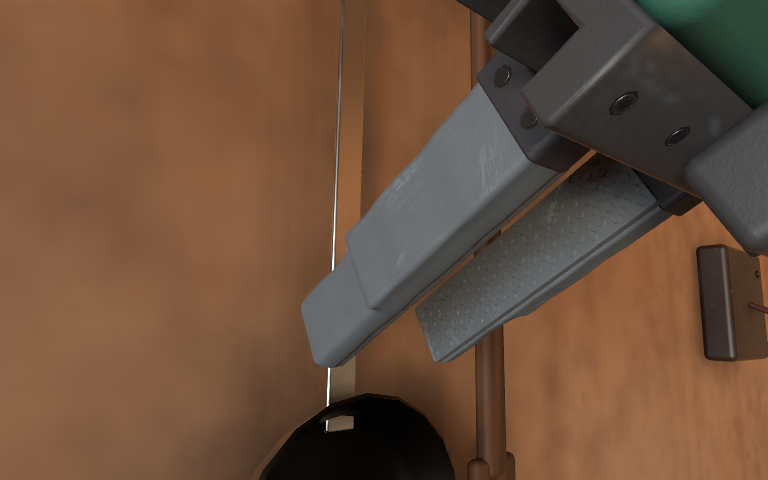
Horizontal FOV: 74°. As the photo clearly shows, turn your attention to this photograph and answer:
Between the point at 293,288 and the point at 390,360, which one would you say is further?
the point at 390,360

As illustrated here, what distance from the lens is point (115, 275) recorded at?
0.18 m

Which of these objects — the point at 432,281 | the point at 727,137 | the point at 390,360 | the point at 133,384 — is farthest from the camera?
the point at 390,360

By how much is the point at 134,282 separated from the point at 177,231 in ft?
0.08

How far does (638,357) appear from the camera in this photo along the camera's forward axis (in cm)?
43.0

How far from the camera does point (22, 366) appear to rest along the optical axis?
0.16 metres

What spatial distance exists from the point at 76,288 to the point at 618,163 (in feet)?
0.58

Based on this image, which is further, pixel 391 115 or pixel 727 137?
pixel 391 115

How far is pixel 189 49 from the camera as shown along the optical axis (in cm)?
20.5

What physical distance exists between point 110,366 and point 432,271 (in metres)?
0.12

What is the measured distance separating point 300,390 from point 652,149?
17.4 centimetres

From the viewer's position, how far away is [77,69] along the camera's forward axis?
0.18 metres

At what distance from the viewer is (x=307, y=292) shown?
0.23 m

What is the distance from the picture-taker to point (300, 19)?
24.2cm

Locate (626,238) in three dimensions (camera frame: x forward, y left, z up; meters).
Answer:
(0.150, -0.072, 0.000)

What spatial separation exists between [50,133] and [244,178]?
0.07 m

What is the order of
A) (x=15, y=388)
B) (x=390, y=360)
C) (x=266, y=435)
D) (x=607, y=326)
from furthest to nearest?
(x=607, y=326) > (x=390, y=360) > (x=266, y=435) > (x=15, y=388)

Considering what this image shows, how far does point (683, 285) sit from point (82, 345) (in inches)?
20.84

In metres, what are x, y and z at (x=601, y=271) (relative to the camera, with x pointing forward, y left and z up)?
(0.405, -0.174, -0.025)

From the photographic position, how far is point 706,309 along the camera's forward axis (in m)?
0.53

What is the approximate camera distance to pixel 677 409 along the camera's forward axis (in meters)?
0.47

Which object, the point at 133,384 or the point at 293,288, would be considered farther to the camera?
the point at 293,288

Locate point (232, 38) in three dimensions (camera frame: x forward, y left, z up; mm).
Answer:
(217, 65, 87)
